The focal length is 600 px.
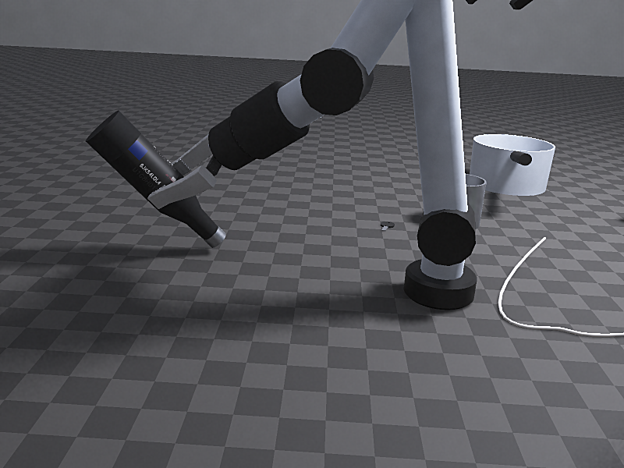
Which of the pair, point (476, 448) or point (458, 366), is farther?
point (458, 366)

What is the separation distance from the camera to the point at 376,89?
2.747 meters

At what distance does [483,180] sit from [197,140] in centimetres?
83.3

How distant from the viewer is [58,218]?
39.64 inches

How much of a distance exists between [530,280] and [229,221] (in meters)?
0.496

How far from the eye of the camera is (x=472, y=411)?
57.2cm

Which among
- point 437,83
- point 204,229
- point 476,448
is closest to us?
point 476,448

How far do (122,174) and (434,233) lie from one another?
42.2 centimetres

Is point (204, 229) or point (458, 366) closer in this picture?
point (458, 366)

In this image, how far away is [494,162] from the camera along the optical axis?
124.8 centimetres

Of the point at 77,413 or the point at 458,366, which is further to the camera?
the point at 458,366

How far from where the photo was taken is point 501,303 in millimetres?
782

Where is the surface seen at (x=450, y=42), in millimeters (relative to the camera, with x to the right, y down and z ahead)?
(157, -217, 676)

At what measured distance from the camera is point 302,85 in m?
0.660

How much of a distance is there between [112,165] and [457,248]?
465 mm

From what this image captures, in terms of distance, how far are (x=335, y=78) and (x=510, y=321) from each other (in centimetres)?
36.3

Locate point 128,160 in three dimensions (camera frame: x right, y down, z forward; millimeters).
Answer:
(-243, -98, 791)

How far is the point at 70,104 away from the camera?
6.601 ft

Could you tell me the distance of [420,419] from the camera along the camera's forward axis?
55.7 cm

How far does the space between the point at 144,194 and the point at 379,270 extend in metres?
0.349

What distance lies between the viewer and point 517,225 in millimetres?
1079

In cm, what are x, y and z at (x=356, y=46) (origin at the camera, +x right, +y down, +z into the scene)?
(4.9, -20.6, 65.4)

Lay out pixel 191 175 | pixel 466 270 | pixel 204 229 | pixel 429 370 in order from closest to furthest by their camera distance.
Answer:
1. pixel 429 370
2. pixel 191 175
3. pixel 466 270
4. pixel 204 229
